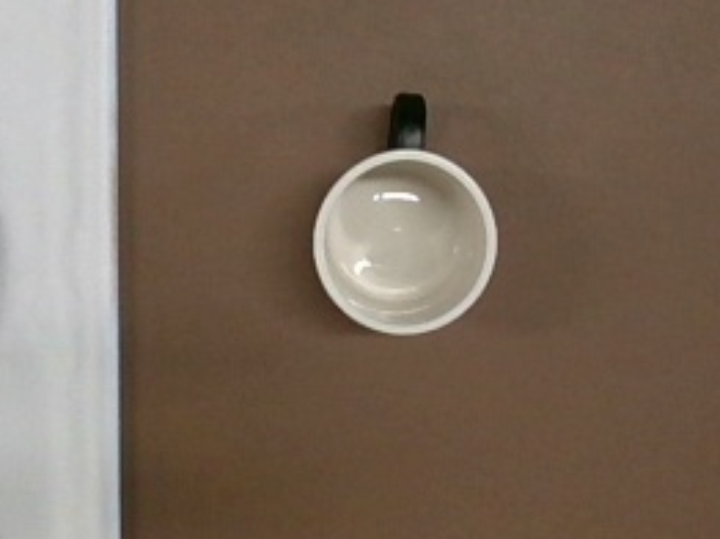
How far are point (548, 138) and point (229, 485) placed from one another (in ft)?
0.93

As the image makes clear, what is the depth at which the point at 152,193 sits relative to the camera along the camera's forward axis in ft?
2.09

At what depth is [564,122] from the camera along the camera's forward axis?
637mm

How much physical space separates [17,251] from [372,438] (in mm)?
245

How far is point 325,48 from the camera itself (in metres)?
0.63

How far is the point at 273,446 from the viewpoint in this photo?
0.65 metres

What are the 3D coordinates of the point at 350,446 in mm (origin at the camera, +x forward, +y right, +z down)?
(653, -7, 110)

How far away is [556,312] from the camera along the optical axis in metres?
0.65

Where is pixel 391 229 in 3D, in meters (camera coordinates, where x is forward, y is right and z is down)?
(0.640, 0.018, -0.023)

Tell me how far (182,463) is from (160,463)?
14 millimetres

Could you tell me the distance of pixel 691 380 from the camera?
65.2 cm

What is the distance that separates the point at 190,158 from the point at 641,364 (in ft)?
0.98

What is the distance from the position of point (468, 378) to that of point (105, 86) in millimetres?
278

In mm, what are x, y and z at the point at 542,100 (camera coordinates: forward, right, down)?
(635, 105, -97)

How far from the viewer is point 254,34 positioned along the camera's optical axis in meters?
0.63

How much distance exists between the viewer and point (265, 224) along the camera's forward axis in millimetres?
640

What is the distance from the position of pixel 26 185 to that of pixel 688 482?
44.2 centimetres

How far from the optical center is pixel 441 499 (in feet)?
2.16
